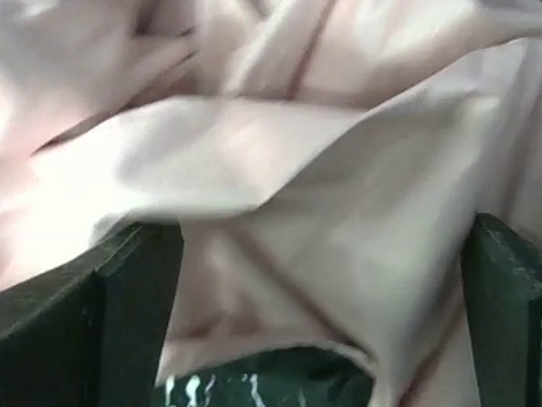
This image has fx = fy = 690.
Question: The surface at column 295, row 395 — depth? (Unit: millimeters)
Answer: ~287 mm.

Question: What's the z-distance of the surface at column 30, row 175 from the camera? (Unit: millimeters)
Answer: ~145 mm.

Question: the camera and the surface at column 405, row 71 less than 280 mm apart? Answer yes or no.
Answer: Yes.

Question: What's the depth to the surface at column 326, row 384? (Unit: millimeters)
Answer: ~272 mm.

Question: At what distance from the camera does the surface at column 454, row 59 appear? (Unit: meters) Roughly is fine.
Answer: ~0.14 m.

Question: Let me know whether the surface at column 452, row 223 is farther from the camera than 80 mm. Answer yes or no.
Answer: Yes.

